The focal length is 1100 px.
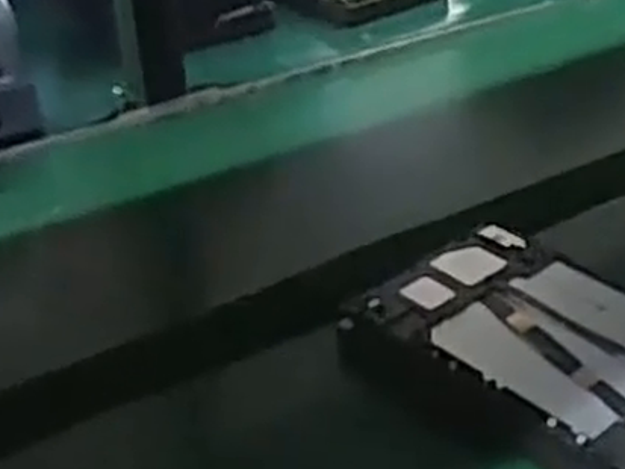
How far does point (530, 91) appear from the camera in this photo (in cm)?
155.0

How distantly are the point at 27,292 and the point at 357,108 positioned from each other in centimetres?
38.8

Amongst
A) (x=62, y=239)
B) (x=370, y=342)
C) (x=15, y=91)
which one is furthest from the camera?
(x=62, y=239)

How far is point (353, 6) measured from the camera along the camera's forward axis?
3.898ft

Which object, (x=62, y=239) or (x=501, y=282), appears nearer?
(x=501, y=282)

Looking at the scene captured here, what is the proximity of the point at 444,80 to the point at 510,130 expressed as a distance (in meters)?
0.349

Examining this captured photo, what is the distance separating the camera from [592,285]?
2.348 feet

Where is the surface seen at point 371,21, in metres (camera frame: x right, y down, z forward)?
(0.065, -0.233, 1.209)

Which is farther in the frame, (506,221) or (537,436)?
(506,221)

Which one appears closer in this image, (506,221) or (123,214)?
(506,221)

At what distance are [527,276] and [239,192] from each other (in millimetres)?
543

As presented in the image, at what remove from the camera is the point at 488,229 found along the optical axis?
77.8 cm

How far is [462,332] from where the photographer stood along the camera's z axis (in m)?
0.680

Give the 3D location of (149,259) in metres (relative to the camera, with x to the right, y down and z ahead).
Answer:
(-0.163, 0.025, 1.133)

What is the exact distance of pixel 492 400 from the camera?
25.20 inches

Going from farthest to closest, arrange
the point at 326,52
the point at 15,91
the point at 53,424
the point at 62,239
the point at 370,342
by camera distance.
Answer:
the point at 326,52
the point at 62,239
the point at 15,91
the point at 53,424
the point at 370,342

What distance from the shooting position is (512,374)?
0.642 m

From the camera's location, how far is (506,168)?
1563 mm

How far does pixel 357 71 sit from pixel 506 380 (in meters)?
0.577

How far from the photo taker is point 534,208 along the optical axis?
31.93 inches

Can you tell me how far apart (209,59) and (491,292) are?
47.8cm

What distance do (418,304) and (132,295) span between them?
484mm

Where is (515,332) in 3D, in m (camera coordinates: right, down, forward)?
(0.126, 0.061, 0.676)
